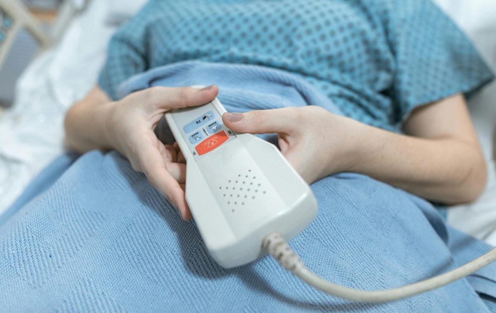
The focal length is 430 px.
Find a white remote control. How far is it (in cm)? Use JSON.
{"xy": [238, 185], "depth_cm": 39.5}
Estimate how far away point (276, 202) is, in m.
0.373
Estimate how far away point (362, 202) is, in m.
0.505
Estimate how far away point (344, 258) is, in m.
0.454
